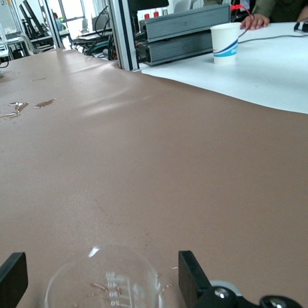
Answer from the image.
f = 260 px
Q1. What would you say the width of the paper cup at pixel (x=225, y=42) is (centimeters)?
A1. The true width of the paper cup at pixel (x=225, y=42) is 5.8 cm.

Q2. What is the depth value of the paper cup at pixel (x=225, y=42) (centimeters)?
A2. Seen from the camera, the paper cup at pixel (x=225, y=42) lies at a depth of 61.2 cm.

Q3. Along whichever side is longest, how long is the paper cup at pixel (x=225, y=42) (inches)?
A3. Physically, the paper cup at pixel (x=225, y=42) is about 3.6 in in length.

